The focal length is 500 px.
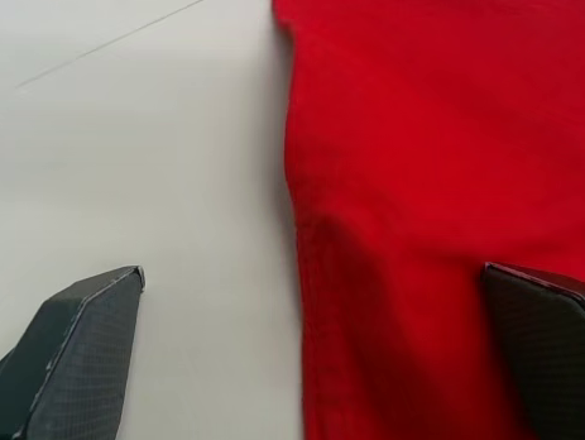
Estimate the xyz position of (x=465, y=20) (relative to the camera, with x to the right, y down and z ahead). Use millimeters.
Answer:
(44, -50, 131)

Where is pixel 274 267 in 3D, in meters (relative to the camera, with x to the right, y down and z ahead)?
(-0.004, 0.010, 0.103)

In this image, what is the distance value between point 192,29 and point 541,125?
90mm

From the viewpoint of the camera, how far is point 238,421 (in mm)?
90

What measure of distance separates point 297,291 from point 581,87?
0.284ft

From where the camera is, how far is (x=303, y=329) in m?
0.093

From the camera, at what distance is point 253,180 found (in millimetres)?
112

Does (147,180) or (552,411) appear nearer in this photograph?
(552,411)

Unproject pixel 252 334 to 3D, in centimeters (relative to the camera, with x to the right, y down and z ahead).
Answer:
(-0.8, 2.2, 9.7)

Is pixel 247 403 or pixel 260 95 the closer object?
pixel 247 403

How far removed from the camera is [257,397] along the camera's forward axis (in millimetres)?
92

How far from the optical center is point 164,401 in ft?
0.291

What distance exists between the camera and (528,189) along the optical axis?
11.1 cm

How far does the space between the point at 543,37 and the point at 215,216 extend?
3.73 inches

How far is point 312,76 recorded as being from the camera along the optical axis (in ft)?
0.373

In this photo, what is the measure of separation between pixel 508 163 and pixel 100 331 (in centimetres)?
9.2

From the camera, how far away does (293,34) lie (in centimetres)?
13.4

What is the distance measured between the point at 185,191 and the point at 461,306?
0.200ft

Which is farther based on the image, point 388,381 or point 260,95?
point 260,95

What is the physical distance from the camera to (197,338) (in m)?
0.095

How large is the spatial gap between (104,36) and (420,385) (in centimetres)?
11.3
